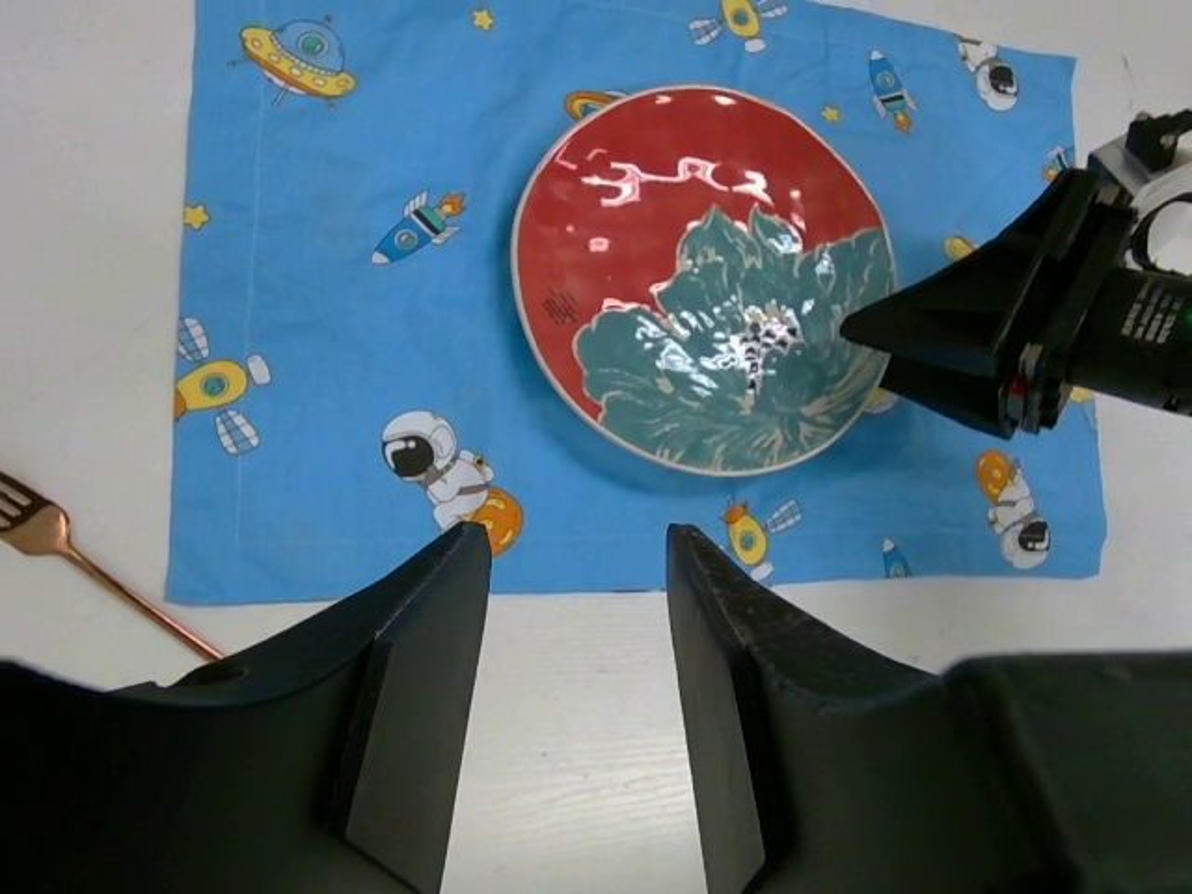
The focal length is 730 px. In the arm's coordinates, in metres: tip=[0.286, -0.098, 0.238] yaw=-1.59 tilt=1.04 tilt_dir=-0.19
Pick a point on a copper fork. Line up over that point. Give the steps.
Copper fork: at (34, 526)
Going straight down, the gripper lands at: (463, 545)
Gap right in the picture: about -0.186 m
Gap up in the picture: about 0.008 m
Picture right, in the arm's axes = (cos(yaw), sin(yaw)) = (cos(-1.59), sin(-1.59)) = (-0.019, -1.000)
Picture up, in the arm's axes = (-sin(yaw), cos(yaw)) = (1.000, -0.019)
Move = gap right * picture right + gap up * picture up = -0.186 * (-0.019, -1.000) + 0.008 * (1.000, -0.019) = (0.012, 0.186) m
Goal = tip + move = (0.286, -0.098) + (0.012, 0.186) = (0.298, 0.088) m
Distance to move = sqrt(0.012^2 + 0.186^2) = 0.186 m
Lined up to begin with (within 0.02 m)? 0.186 >= 0.02, so no
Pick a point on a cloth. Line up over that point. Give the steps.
Cloth: at (341, 373)
Going straight down, the gripper lands at: (463, 545)
Gap right in the picture: about -0.062 m
Gap up in the picture: about 0.084 m
Picture right, in the arm's axes = (cos(yaw), sin(yaw)) = (cos(-1.59), sin(-1.59)) = (-0.019, -1.000)
Picture up, in the arm's axes = (-sin(yaw), cos(yaw)) = (1.000, -0.019)
Move = gap right * picture right + gap up * picture up = -0.062 * (-0.019, -1.000) + 0.084 * (1.000, -0.019) = (0.085, 0.060) m
Goal = tip + move = (0.286, -0.098) + (0.085, 0.060) = (0.371, -0.038) m
Distance to move = sqrt(0.085^2 + 0.060^2) = 0.104 m
Lined up to begin with (within 0.02 m)? 0.104 >= 0.02, so no
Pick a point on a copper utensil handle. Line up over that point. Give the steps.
Copper utensil handle: at (71, 554)
Going straight down, the gripper lands at: (463, 545)
Gap right in the picture: about -0.172 m
Gap up in the picture: about -0.003 m
Picture right, in the arm's axes = (cos(yaw), sin(yaw)) = (cos(-1.59), sin(-1.59)) = (-0.019, -1.000)
Picture up, in the arm's axes = (-sin(yaw), cos(yaw)) = (1.000, -0.019)
Move = gap right * picture right + gap up * picture up = -0.172 * (-0.019, -1.000) + (-0.003) * (1.000, -0.019) = (0.000, 0.172) m
Goal = tip + move = (0.286, -0.098) + (0.000, 0.172) = (0.286, 0.074) m
Distance to move = sqrt(0.000^2 + 0.172^2) = 0.172 m
Lined up to begin with (within 0.02 m)? 0.172 >= 0.02, so no
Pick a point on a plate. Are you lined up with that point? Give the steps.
Plate: at (697, 241)
Going straight down, the gripper lands at: (463, 545)
Gap right in the picture: about 0.124 m
Gap up in the picture: about 0.167 m
Picture right, in the arm's axes = (cos(yaw), sin(yaw)) = (cos(-1.59), sin(-1.59)) = (-0.019, -1.000)
Picture up, in the arm's axes = (-sin(yaw), cos(yaw)) = (1.000, -0.019)
Move = gap right * picture right + gap up * picture up = 0.124 * (-0.019, -1.000) + 0.167 * (1.000, -0.019) = (0.165, -0.127) m
Goal = tip + move = (0.286, -0.098) + (0.165, -0.127) = (0.451, -0.225) m
Distance to move = sqrt(0.165^2 + (-0.127)^2) = 0.208 m
Lined up (within 0.02 m)? 0.208 >= 0.02, so no
